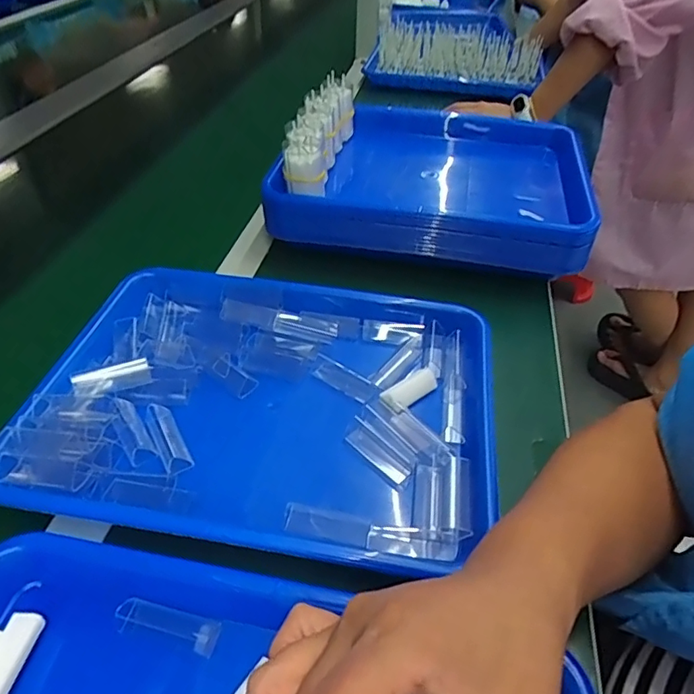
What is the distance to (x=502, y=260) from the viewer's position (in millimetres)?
511

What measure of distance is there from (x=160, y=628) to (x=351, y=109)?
56.7 centimetres

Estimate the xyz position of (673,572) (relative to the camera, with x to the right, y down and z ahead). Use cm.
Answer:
(18.4, 12.7, 29.8)

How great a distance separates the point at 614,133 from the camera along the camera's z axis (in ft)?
2.84

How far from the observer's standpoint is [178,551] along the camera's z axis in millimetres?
302

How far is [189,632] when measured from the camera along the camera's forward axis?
0.29 m

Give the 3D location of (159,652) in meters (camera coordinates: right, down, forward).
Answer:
(-0.102, 0.166, 0.288)

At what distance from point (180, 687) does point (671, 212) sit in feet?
3.11

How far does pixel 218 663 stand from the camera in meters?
0.28

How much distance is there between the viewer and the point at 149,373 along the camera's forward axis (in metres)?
0.40

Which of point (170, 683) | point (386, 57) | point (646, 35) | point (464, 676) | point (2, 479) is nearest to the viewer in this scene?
point (464, 676)

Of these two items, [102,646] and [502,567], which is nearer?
[502,567]

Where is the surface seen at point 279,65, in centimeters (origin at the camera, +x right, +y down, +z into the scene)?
(-12.3, -51.4, 96.6)

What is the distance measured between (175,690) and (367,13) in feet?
3.49

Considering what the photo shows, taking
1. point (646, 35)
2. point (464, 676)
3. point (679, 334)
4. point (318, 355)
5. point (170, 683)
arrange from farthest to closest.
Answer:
point (679, 334), point (646, 35), point (318, 355), point (170, 683), point (464, 676)

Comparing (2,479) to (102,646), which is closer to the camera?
(102,646)

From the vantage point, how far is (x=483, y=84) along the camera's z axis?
0.90 m

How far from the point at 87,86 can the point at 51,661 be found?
147.8cm

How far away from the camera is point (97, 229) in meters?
1.59

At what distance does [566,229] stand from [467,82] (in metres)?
0.56

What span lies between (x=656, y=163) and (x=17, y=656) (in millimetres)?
1002

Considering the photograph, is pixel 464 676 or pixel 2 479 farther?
pixel 2 479

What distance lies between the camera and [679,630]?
25.1 centimetres
